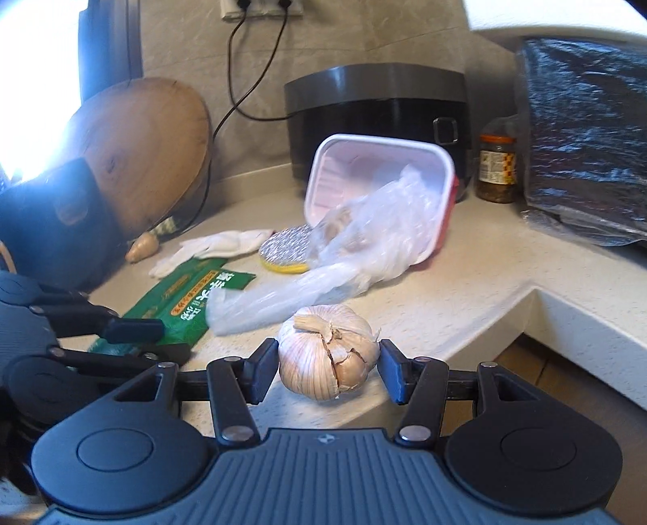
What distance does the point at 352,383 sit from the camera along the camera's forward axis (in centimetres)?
11.9

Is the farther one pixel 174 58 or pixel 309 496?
pixel 174 58

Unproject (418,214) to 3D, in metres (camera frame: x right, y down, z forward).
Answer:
(0.078, -0.054, 0.250)

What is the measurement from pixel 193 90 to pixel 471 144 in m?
0.493

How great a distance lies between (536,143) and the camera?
0.954ft

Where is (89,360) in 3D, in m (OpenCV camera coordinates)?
(-0.121, 0.042, 0.112)

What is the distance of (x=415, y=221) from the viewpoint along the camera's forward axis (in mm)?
250

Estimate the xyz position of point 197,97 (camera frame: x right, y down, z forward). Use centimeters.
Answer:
(-23.6, -32.4, 43.6)

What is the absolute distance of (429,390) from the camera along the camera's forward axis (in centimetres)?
7.5

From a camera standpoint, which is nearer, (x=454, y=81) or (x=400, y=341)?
(x=400, y=341)

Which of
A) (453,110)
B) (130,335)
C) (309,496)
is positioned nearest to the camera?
(309,496)

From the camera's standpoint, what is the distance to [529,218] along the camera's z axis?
338mm

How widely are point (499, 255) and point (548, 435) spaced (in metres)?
0.276

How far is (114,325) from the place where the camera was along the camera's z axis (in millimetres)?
159

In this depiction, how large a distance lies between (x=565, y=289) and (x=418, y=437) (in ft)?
0.822

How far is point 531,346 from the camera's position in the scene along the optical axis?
24.7 centimetres

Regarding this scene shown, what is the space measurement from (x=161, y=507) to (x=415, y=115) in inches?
16.57

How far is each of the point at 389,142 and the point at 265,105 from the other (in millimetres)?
457

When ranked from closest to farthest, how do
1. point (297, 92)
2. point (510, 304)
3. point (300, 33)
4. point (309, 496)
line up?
point (309, 496), point (510, 304), point (297, 92), point (300, 33)

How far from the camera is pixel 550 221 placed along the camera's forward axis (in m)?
0.312

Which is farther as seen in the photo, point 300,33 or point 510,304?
point 300,33

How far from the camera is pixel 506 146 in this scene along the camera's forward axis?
1.289ft

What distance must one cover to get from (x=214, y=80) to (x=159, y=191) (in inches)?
11.21
